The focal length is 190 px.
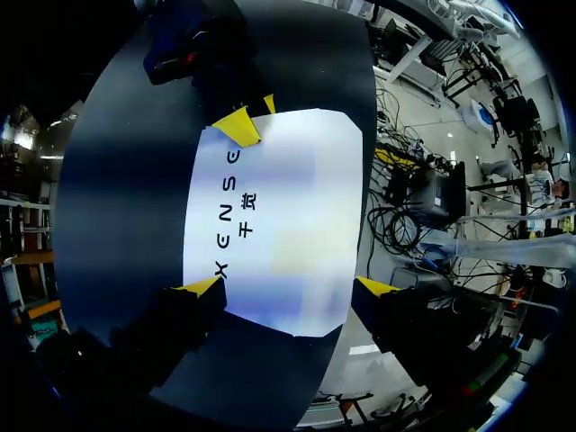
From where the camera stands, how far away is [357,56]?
10.62 inches

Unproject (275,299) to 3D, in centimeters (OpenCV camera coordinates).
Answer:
(-1.2, 7.5, 15.0)

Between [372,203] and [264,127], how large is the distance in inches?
36.12

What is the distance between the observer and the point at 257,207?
16.4cm

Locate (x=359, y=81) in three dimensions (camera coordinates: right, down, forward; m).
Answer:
(0.124, -0.231, 0.263)

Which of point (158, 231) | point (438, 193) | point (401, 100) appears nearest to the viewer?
point (158, 231)

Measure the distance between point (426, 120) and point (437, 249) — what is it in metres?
1.109

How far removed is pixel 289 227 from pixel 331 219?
34 mm

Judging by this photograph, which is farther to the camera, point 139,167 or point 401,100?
point 401,100

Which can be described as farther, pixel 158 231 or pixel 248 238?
pixel 158 231

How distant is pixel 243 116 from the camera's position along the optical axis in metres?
0.140

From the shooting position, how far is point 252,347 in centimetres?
22.2

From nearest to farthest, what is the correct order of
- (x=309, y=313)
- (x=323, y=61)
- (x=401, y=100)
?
(x=309, y=313) < (x=323, y=61) < (x=401, y=100)

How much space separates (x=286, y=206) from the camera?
15.6 centimetres

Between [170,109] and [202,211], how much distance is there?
0.195 metres

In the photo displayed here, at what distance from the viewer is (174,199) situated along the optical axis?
0.223 metres

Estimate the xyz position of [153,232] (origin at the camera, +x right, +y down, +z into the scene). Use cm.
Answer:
(-19.0, 3.0, 21.6)

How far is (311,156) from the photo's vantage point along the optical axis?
0.153 meters

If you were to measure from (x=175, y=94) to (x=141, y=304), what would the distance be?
0.346 m

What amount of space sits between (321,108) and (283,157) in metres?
0.150

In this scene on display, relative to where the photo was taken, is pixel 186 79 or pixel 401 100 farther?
pixel 401 100

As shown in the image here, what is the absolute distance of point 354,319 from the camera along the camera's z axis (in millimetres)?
973

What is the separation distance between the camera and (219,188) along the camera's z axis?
179 millimetres
